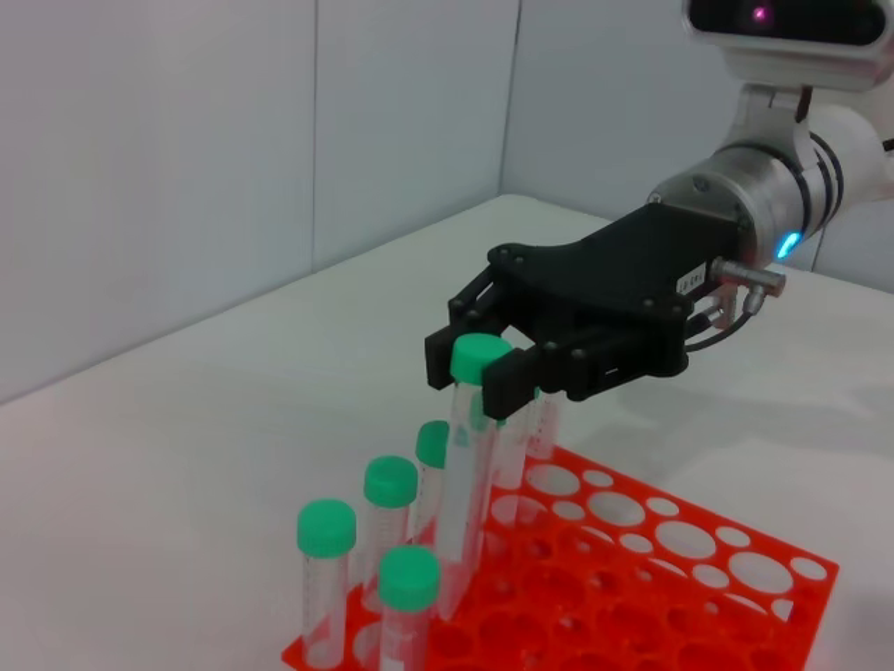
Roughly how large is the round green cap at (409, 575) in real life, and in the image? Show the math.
Physical size ≈ 2.1 cm
Opposite edges: (409, 547), (409, 611)
Apparent size = 611 − 547 = 64 px
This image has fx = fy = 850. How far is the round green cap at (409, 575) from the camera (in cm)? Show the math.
Depth = focal length × physical size / apparent size = 850 × 2.1 / 64 = 27.9 cm
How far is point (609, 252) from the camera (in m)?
0.347
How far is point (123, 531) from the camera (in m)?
0.458
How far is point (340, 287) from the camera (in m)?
0.767
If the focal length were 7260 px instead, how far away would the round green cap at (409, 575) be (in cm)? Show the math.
Depth = focal length × physical size / apparent size = 7260 × 2.1 / 64 = 238.2 cm
